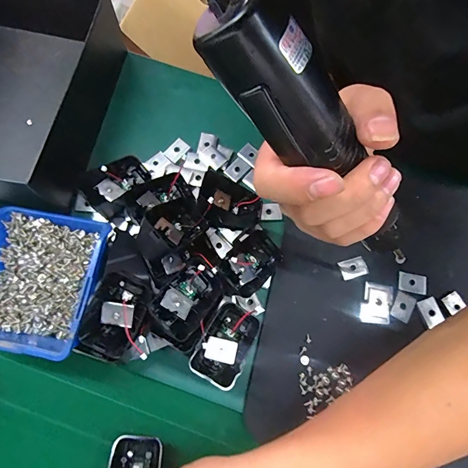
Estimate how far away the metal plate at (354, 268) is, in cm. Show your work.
Endpoints: (340, 272), (366, 263)
Actual size ≈ 2.8 cm
Size in pixels = √((366 − 340)² + (272 − 263)²) = 28 px
Focal length ≈ 350 px
Distance = focal length × actual size ÷ size in pixels = 350 × 2.8 ÷ 28 = 35.0 cm
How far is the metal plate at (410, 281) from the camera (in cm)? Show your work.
Endpoints: (398, 280), (427, 286)
Actual size ≈ 3.0 cm
Size in pixels = √((427 − 398)² + (286 − 280)²) = 30 px
Distance = focal length × actual size ÷ size in pixels = 350 × 3.0 ÷ 30 = 35.0 cm
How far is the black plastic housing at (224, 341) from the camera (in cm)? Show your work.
Endpoints: (244, 310), (206, 380)
Actual size ≈ 7.5 cm
Size in pixels = √((244 − 206)² + (380 − 310)²) = 80 px
Distance = focal length × actual size ÷ size in pixels = 350 × 7.5 ÷ 80 = 32.8 cm
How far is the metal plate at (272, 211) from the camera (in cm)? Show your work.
Endpoints: (261, 214), (282, 214)
Actual size ≈ 2.3 cm
Size in pixels = 282 − 261 = 21 px
Distance = focal length × actual size ÷ size in pixels = 350 × 2.3 ÷ 21 = 38.3 cm
